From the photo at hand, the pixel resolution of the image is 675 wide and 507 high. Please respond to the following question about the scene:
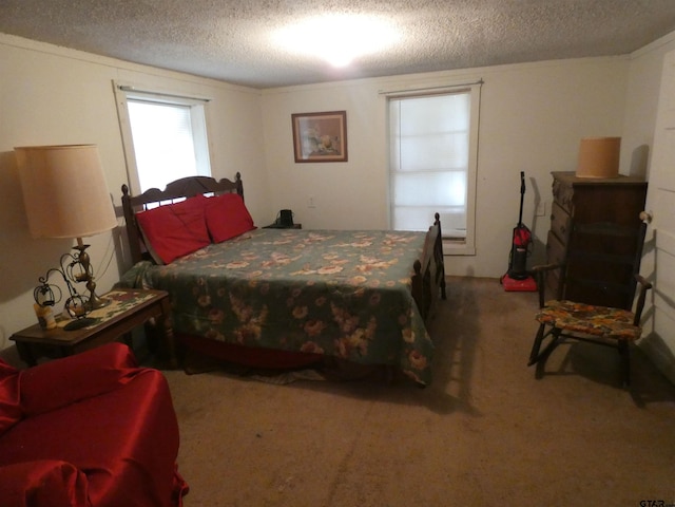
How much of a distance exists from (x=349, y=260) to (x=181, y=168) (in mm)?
2045

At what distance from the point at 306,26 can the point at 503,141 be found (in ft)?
8.16

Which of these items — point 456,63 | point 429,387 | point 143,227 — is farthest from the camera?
point 456,63

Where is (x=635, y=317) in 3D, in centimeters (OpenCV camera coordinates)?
(172, 37, 229)

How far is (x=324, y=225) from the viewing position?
486 centimetres

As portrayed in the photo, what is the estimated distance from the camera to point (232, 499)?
171 centimetres

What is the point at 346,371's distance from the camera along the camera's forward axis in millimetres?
2486

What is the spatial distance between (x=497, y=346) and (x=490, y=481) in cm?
128

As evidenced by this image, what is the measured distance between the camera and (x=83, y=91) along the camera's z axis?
8.76 ft

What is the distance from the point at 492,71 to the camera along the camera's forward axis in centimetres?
385

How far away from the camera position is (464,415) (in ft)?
7.09

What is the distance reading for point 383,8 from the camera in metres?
2.08

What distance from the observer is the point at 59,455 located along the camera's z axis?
4.32 ft

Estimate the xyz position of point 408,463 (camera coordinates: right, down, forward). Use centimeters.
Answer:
(33, 98, 185)

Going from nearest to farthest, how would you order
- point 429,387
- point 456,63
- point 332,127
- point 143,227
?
1. point 429,387
2. point 143,227
3. point 456,63
4. point 332,127

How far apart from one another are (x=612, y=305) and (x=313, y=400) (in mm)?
2332

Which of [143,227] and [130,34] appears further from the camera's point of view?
[143,227]

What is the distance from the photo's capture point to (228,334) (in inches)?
104

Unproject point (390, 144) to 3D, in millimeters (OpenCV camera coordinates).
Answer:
(597, -1224, 4449)

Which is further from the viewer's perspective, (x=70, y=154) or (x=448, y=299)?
(x=448, y=299)

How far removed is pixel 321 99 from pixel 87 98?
2414 millimetres

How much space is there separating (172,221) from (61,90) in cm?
109
